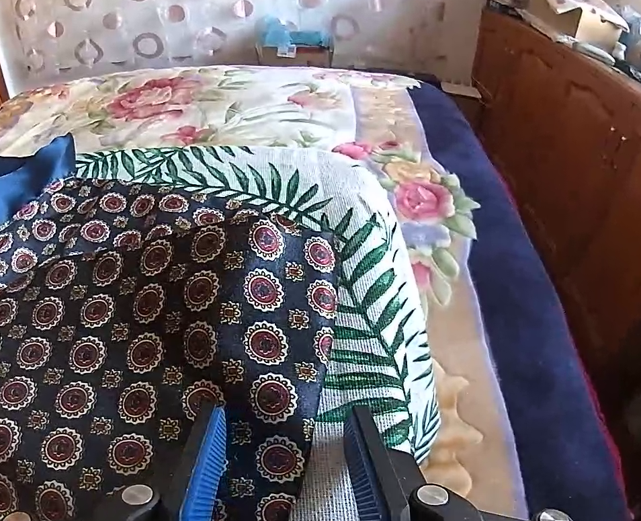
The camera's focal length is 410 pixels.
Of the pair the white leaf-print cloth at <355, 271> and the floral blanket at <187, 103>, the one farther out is the floral blanket.
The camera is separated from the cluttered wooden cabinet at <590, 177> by 38.2 inches.
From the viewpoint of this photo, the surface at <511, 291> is 20.5 inches away.
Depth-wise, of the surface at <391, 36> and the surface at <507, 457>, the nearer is the surface at <507, 457>.
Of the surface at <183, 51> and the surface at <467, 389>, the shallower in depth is the surface at <467, 389>.
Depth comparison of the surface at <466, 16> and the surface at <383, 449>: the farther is the surface at <466, 16>.
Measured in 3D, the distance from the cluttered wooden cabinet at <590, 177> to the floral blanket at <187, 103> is 42.3 inches.
